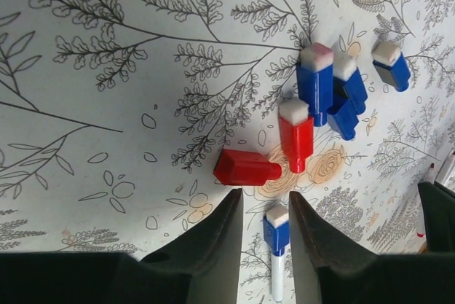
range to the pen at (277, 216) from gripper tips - 1.4 inches.
